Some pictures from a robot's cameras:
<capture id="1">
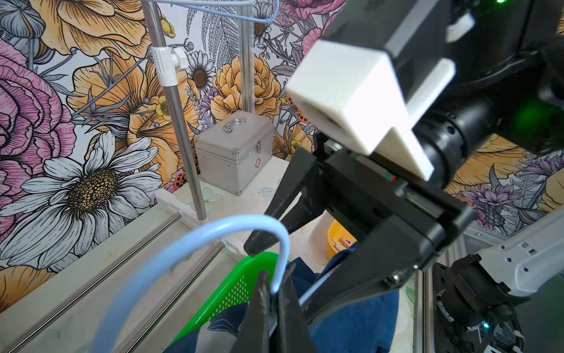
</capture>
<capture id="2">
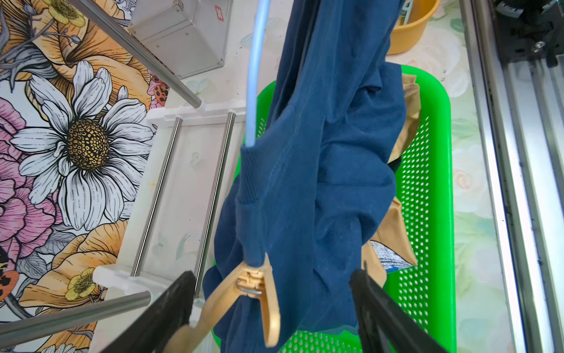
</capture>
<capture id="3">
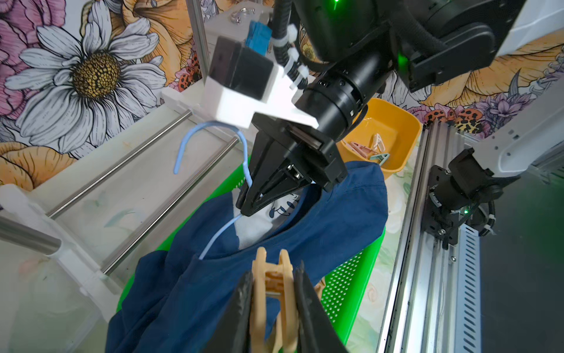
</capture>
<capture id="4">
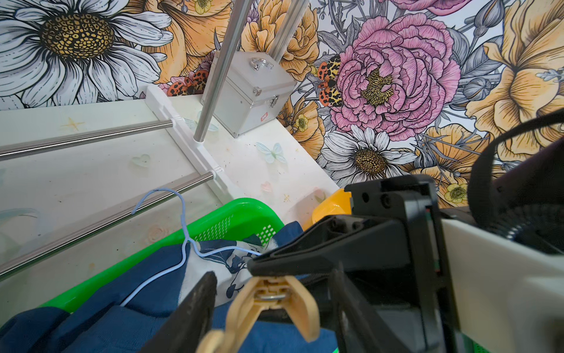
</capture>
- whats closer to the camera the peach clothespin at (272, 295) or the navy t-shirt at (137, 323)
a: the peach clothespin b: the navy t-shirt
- a: the peach clothespin
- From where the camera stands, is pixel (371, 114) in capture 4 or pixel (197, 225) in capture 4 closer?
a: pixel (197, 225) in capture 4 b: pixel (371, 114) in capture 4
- a: pixel (197, 225) in capture 4
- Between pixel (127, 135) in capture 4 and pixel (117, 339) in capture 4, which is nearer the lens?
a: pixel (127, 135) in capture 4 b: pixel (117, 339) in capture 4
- b: pixel (117, 339) in capture 4
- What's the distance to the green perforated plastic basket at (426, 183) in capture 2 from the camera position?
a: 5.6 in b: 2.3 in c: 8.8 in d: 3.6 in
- c: 8.8 in
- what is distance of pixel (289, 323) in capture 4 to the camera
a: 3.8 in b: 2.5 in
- a: 3.8 in
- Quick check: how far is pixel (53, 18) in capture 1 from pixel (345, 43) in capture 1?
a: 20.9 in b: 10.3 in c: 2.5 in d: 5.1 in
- a: 20.9 in
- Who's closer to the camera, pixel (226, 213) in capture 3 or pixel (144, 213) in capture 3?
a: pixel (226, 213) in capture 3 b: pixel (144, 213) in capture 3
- a: pixel (226, 213) in capture 3
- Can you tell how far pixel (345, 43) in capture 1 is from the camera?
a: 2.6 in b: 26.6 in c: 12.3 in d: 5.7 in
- a: 2.6 in
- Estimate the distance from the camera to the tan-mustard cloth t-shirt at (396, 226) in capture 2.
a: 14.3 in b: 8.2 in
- b: 8.2 in
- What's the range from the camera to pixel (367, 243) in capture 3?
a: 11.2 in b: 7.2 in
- a: 11.2 in
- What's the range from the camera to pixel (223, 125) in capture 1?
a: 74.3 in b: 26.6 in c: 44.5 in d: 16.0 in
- b: 26.6 in
